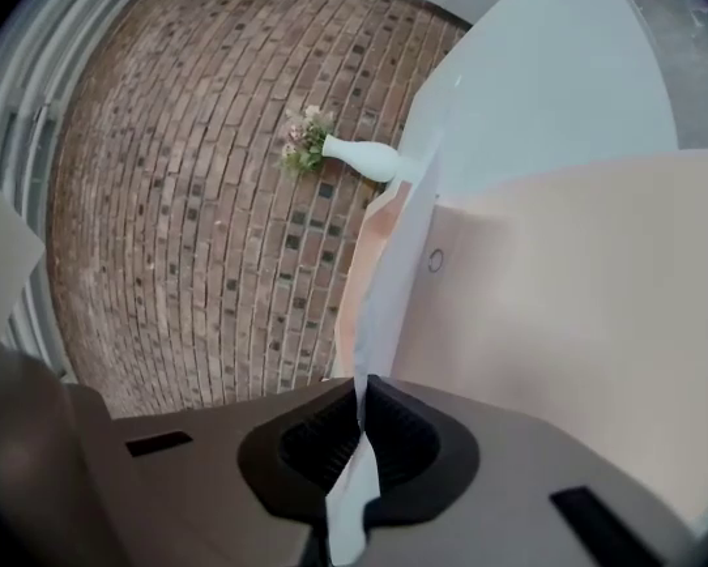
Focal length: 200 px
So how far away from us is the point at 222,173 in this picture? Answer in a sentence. It's about 0.543m away.
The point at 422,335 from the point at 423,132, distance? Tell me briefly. Roughly 0.442m in a straight line.
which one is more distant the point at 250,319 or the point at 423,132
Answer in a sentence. It's the point at 250,319.
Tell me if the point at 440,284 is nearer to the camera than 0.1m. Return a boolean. False
